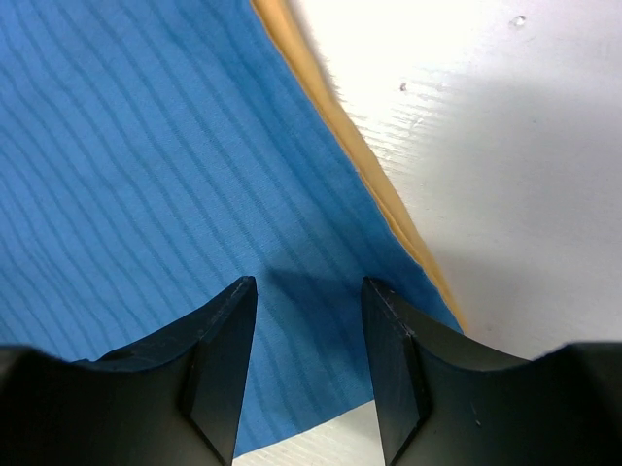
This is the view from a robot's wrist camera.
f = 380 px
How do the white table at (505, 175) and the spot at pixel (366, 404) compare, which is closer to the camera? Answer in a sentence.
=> Depth-wise, of the white table at (505, 175) and the spot at pixel (366, 404), the nearer is the white table at (505, 175).
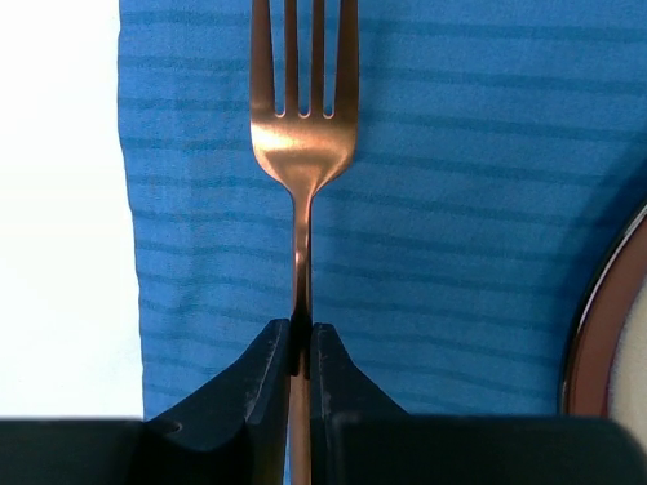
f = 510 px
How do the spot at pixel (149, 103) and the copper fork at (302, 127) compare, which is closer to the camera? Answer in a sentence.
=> Depth-wise, of the spot at pixel (149, 103) and the copper fork at (302, 127), the nearer is the copper fork at (302, 127).
